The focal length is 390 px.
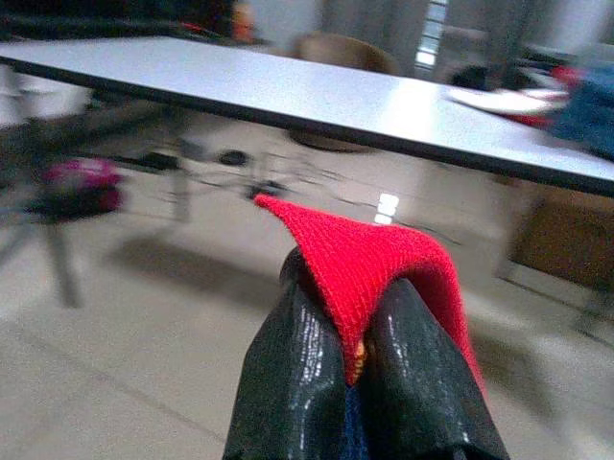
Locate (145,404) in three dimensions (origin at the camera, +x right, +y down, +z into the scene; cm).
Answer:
(-35.3, 38.2, 83.5)

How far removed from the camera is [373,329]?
6.5 cm

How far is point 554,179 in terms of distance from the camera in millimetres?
538

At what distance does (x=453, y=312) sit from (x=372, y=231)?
1.65 inches

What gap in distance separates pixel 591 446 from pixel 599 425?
6.8 centimetres

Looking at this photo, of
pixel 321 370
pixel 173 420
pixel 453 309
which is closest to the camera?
pixel 321 370

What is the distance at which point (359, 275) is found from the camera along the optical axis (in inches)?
2.60

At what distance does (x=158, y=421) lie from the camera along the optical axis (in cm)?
81.0

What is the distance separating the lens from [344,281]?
65 mm

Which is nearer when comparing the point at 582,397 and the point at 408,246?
the point at 408,246

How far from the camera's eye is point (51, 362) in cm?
89.0

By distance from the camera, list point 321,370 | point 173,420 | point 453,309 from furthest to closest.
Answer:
point 173,420
point 453,309
point 321,370

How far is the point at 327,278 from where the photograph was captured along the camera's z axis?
0.210ft

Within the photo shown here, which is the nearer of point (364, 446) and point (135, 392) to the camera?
point (364, 446)

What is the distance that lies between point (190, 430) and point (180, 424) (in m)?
0.03

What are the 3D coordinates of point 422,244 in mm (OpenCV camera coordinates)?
(24, 3, 82)

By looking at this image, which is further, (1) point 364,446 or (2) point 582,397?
(2) point 582,397

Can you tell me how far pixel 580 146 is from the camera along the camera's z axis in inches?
24.39

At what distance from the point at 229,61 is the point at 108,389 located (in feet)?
2.63

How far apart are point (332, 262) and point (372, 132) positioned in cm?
53.3

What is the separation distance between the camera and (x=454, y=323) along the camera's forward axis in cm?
10.0

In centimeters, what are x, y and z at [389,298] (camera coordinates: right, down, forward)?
(1.4, 1.2, 6.8)
